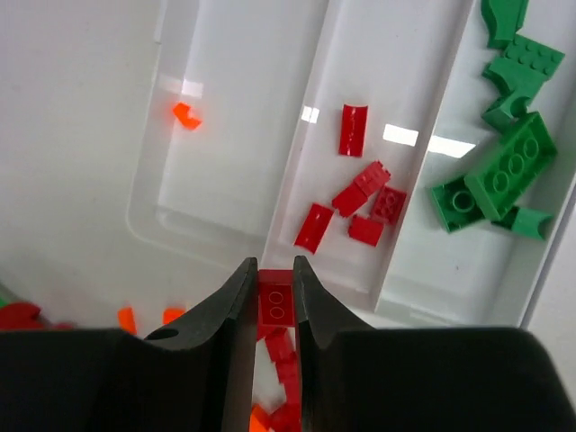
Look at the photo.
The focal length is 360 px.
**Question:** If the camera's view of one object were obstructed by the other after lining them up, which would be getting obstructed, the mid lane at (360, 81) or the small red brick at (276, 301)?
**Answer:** the mid lane

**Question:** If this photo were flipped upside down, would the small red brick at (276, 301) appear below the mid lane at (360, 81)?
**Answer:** no

